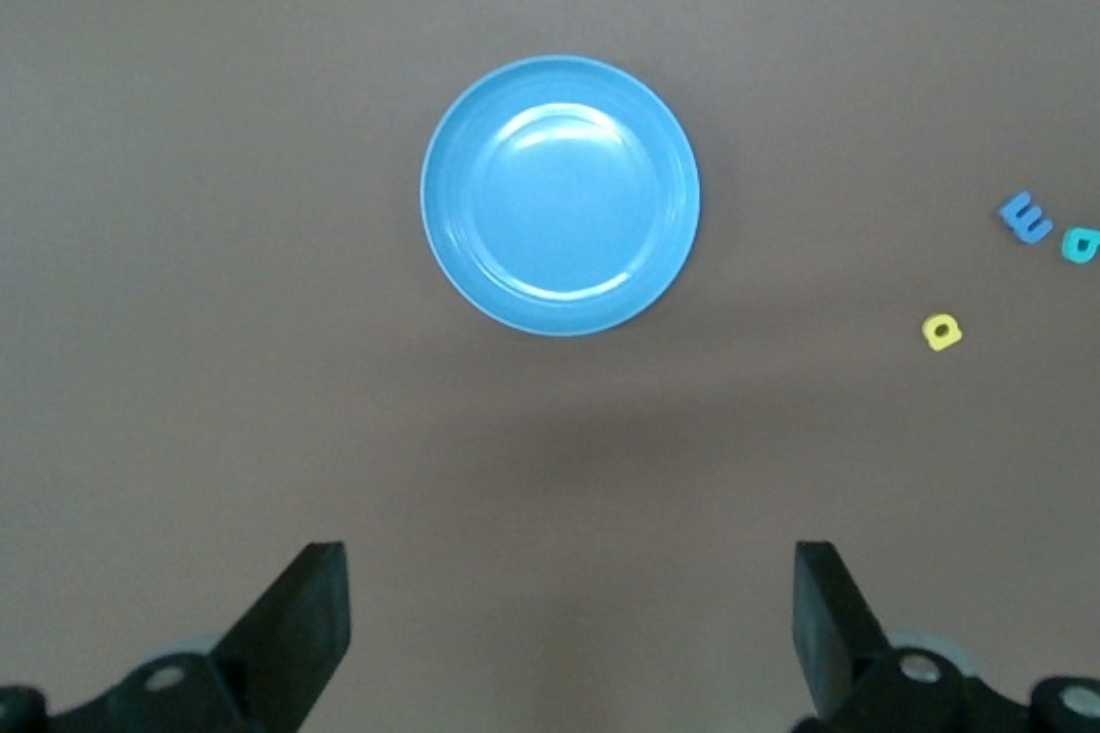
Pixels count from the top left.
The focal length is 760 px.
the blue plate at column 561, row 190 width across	19.6 centimetres
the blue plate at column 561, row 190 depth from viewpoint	55.4 centimetres
